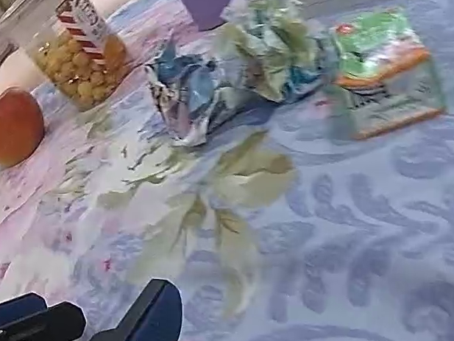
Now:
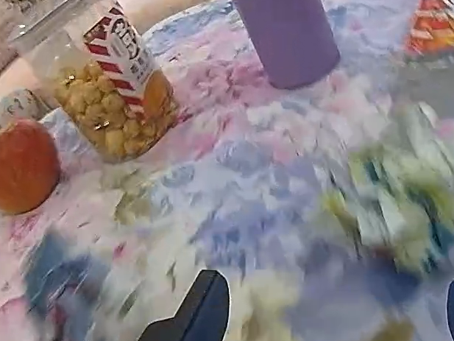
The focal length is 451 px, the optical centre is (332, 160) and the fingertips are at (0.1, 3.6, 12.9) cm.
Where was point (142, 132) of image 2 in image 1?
[105, 81]
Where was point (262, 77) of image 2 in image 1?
[193, 27]
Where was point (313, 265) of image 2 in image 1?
[214, 116]
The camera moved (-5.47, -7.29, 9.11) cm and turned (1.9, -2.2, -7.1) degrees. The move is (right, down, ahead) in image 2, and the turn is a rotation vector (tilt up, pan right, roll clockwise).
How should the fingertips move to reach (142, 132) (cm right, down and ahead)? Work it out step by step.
Match in image 1: (105, 81)
Lens distortion: too large to triangulate
Depth ≈ 33.5 cm
Right of the camera ≈ -15.1 cm
Down from the camera ≈ -2.2 cm
Offset = (right, down, depth) - fingertips = (-15.1, -2.2, 33.5) - (0.1, 3.6, 12.9) = (-15.2, -5.8, 20.6) cm
Is that point where the fingertips would close? no
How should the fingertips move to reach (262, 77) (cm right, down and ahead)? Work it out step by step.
Match in image 1: (193, 27)
Lens distortion: too large to triangulate
Depth ≈ 35.6 cm
Right of the camera ≈ -5.6 cm
Down from the camera ≈ -6.7 cm
Offset = (right, down, depth) - fingertips = (-5.6, -6.7, 35.6) - (0.1, 3.6, 12.9) = (-5.7, -10.3, 22.7) cm
Is that point where the fingertips would close? no
